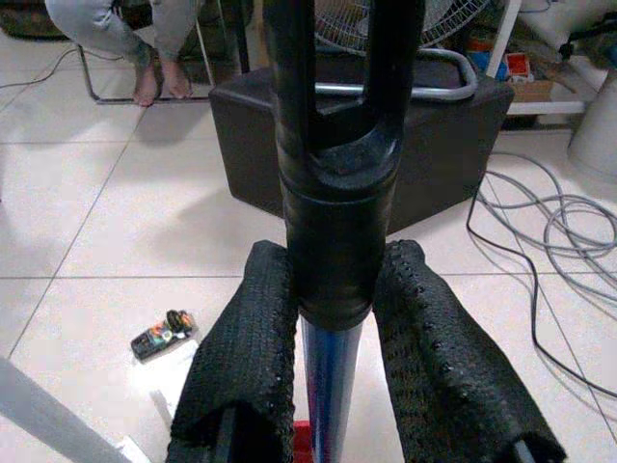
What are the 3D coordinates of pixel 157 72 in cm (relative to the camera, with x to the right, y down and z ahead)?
(-55.2, -55.1, 139.7)

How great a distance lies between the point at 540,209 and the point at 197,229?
2.810 feet

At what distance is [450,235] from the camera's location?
3.036 ft

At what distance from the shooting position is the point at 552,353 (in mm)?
728

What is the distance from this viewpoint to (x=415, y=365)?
0.067m

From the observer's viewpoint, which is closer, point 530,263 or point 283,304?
point 283,304

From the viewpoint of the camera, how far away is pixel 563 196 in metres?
1.001

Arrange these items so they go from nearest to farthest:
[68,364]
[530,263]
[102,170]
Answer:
[68,364]
[530,263]
[102,170]

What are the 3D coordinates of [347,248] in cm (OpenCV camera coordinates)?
(0.8, 0.5, 8.1)

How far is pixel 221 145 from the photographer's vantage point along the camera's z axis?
0.908 metres

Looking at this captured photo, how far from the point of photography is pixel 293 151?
0.068 metres

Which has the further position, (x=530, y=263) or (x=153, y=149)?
(x=153, y=149)

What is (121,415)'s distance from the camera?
2.167 feet

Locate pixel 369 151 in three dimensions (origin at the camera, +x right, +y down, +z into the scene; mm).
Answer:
(11, -13, 71)

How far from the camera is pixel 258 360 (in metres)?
0.060

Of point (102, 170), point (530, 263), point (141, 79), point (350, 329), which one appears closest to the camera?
point (350, 329)

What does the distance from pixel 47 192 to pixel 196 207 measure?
435mm

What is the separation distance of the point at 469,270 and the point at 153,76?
3.967 feet

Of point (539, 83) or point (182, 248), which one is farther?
point (539, 83)

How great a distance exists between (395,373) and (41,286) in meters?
0.997

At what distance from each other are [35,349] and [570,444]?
3.186ft

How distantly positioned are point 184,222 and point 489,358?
976 millimetres

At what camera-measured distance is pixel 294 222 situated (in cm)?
8.0
